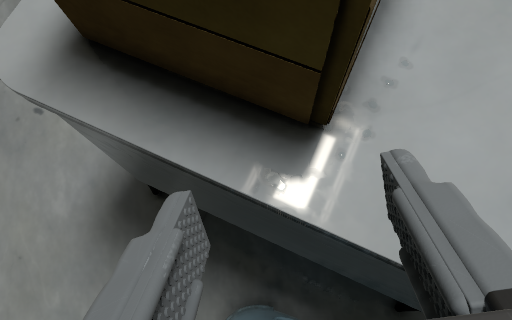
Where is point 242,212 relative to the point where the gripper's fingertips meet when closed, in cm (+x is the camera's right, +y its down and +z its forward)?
(-3.3, 5.9, 40.2)

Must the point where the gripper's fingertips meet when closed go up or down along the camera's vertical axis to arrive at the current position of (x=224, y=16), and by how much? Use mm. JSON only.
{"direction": "up", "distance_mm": 111}

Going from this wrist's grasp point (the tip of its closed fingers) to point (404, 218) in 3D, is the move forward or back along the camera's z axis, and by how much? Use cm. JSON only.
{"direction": "back", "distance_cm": 4.7}

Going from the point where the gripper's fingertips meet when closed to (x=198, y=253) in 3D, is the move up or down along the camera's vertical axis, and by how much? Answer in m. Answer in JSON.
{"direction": "down", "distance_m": 0.019}

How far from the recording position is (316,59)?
0.25 metres

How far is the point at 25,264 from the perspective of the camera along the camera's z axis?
857 mm

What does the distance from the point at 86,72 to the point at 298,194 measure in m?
0.24

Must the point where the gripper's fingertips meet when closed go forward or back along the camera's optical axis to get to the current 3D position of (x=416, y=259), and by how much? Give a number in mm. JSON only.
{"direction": "back", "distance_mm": 38}

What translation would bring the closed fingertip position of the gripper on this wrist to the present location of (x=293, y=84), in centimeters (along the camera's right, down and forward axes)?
(1.6, -7.5, 14.2)

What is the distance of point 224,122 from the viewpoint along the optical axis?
0.36 m

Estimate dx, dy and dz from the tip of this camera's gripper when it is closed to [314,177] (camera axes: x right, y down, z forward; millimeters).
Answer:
(39, -1, 192)

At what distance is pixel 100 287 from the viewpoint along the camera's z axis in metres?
0.84

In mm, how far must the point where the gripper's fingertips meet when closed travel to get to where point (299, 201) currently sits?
189

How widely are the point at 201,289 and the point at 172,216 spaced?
0.090 feet

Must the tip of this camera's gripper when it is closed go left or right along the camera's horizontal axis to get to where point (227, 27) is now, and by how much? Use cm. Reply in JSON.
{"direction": "left", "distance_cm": 3.3}

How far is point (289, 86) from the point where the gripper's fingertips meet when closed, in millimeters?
166

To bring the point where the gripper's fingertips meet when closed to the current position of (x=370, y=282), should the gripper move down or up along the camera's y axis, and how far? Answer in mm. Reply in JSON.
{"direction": "down", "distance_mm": 188}

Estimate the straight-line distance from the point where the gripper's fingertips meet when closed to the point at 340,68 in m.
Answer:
0.14

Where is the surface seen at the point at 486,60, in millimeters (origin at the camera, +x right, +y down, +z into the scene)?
(226, -98, 376)

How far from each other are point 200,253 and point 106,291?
4.9cm
